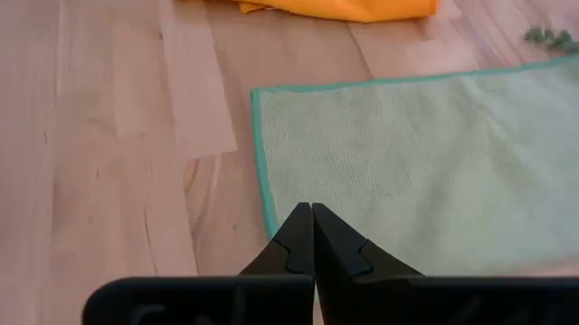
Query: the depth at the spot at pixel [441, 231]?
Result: 0.219m
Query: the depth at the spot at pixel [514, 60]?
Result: 0.301m
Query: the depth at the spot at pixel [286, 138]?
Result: 0.242m
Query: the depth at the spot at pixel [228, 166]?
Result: 0.228m
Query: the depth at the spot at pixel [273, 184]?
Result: 0.225m
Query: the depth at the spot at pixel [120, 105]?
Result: 0.245m
